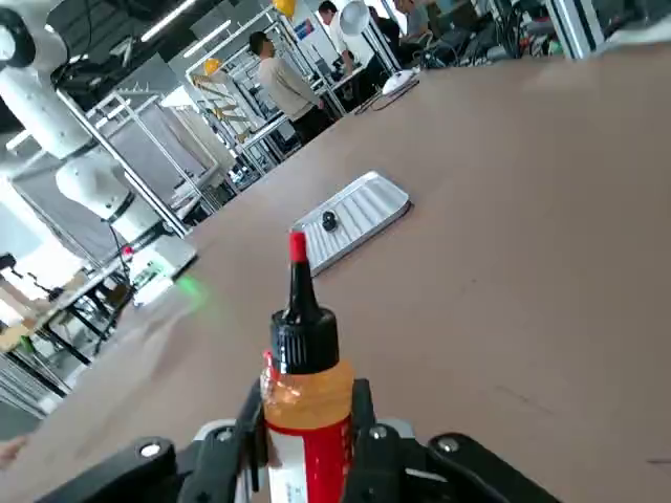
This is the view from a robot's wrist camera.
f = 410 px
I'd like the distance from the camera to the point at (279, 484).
Roughly 5.1 inches.
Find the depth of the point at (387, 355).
Roughly 13.8 inches.
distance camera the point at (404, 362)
Roughly 13.1 inches.
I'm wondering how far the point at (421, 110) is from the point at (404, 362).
Roughly 32.0 inches.
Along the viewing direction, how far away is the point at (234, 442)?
Roughly 4.2 inches.
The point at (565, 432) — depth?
Roughly 8.5 inches.
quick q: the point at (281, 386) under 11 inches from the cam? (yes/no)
Yes.
